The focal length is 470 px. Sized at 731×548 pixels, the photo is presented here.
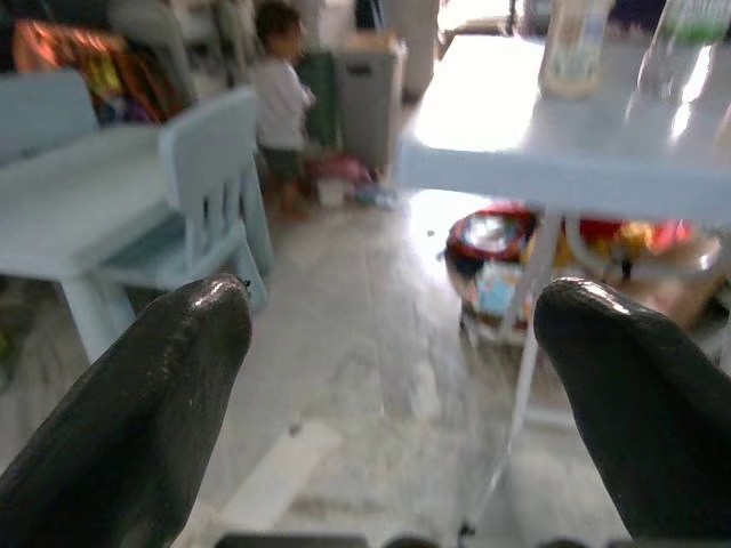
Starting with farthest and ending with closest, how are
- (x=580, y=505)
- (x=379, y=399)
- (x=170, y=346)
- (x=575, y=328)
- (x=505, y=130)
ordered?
(x=379, y=399) > (x=580, y=505) > (x=505, y=130) > (x=575, y=328) > (x=170, y=346)

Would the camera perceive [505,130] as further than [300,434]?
No

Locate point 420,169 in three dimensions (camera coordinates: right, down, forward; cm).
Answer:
(4.2, -8.2, 37.5)

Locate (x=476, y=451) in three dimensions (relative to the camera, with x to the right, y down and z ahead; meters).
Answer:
(0.232, 0.385, 1.006)

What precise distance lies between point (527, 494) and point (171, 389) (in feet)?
3.305

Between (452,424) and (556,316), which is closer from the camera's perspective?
(556,316)

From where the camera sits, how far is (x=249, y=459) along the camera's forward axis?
3.238 ft

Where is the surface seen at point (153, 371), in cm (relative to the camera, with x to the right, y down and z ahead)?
(-2.9, 1.3, 6.4)

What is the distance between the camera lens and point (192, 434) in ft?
0.239

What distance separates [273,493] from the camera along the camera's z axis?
92.3 cm

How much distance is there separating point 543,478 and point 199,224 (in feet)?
2.831

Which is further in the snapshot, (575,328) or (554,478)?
(554,478)

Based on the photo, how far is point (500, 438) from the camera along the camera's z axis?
1.032 meters

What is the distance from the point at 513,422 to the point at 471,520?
0.208m

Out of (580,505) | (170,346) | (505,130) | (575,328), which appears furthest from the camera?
(580,505)

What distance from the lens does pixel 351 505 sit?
0.905 meters

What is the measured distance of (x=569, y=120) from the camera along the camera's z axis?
43.8cm

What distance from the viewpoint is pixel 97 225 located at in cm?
89.5

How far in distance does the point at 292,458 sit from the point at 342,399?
190 mm

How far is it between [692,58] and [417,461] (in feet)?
2.718

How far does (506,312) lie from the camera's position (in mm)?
1085

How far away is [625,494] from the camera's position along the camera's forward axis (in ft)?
0.249

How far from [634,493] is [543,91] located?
0.537m
